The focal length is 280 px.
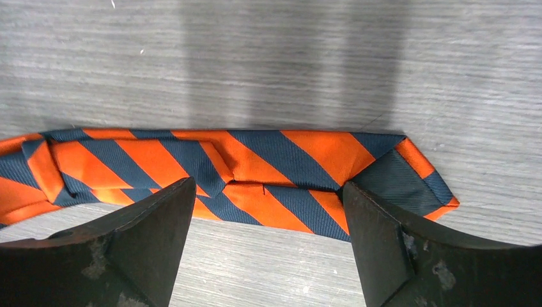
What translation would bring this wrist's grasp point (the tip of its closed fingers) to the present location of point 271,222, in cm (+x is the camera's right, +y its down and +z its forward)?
(0.3, 2.2, 1.1)

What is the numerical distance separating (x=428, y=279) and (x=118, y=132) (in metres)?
0.17

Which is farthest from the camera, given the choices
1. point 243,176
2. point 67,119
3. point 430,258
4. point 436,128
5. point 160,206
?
point 67,119

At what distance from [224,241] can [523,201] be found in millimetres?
173

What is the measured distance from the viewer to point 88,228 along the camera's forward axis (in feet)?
0.27

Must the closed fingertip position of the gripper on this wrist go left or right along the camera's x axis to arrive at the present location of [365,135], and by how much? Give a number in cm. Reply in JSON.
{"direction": "right", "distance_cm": 4.9}

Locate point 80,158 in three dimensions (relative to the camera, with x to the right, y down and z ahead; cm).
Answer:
(-12.0, 0.3, 17.1)

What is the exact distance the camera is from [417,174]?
136mm

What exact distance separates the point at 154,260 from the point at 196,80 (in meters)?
0.09

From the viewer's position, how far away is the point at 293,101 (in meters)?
0.14

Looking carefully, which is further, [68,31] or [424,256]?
[68,31]

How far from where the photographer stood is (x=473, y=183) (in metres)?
0.14

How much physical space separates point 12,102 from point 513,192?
0.975 feet

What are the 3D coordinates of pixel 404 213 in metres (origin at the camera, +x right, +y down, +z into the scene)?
(0.046, 0.021, 0.096)

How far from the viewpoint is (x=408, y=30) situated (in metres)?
0.11

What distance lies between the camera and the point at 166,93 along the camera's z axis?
152 mm

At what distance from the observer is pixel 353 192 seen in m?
0.13

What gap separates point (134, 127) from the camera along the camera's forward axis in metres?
0.17

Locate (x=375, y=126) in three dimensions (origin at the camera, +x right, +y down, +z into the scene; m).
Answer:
(0.050, -0.014, 0.135)

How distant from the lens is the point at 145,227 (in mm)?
93

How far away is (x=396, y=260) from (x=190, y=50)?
128 millimetres

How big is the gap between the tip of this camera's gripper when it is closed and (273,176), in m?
0.006

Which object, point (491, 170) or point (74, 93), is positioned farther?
point (74, 93)

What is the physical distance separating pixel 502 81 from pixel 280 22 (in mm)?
97

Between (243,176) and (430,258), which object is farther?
(243,176)

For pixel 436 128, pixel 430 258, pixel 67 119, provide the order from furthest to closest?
pixel 67 119, pixel 436 128, pixel 430 258

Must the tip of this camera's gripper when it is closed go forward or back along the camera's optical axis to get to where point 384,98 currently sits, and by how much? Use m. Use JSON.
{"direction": "back", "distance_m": 0.022}
